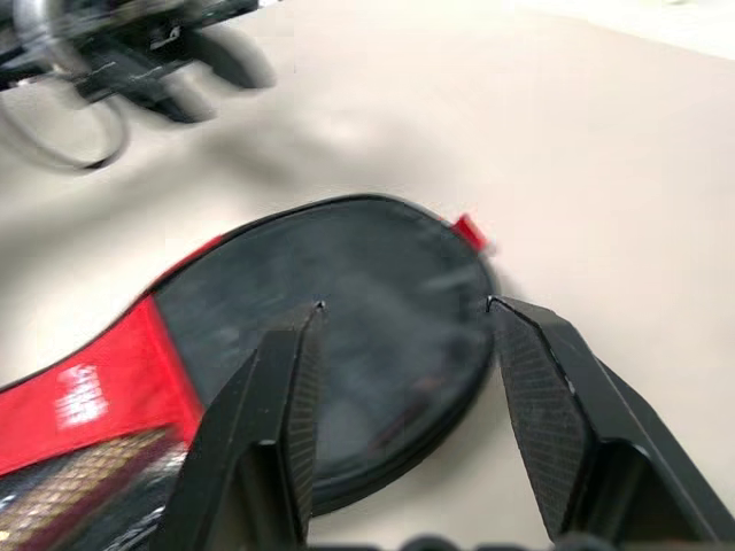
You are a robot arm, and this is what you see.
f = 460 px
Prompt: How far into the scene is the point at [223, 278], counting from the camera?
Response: 0.252 m.

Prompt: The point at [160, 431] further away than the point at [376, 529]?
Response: Yes.

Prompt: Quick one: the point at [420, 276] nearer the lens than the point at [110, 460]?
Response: No.

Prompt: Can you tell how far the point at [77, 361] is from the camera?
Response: 0.220 m.

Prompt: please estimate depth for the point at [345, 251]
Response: 0.253 m.

